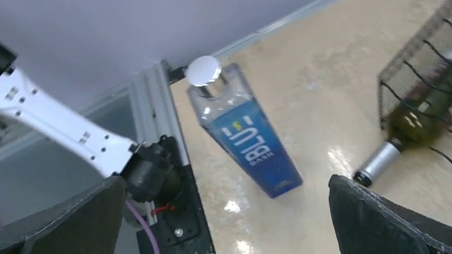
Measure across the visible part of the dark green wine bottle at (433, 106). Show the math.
Real size ≈ 6.5 cm
Edges: (414, 87), (449, 122)
Apparent size = √((449 - 414)² + (122 - 87)²) = 49 px
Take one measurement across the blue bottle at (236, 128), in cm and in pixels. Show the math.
Real size ≈ 5.8 cm
Edges: (215, 140), (263, 113)
Apparent size = √((263 - 215)² + (140 - 113)²) = 55 px
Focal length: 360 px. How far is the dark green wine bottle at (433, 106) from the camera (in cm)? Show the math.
Distance from the camera = focal length × real size / apparent size = 360 × 6.5 / 49 = 47.8 cm
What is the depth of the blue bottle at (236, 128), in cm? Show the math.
Distance from the camera = focal length × real size / apparent size = 360 × 5.8 / 55 = 38.0 cm
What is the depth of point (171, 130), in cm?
70.7
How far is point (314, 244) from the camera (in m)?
0.528
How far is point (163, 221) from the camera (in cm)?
62.0
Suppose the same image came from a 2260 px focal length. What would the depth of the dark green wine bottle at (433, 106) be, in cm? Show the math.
Distance from the camera = focal length × real size / apparent size = 2260 × 6.5 / 49 = 299.8 cm
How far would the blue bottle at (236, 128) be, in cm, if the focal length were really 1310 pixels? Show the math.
Distance from the camera = focal length × real size / apparent size = 1310 × 5.8 / 55 = 138.1 cm
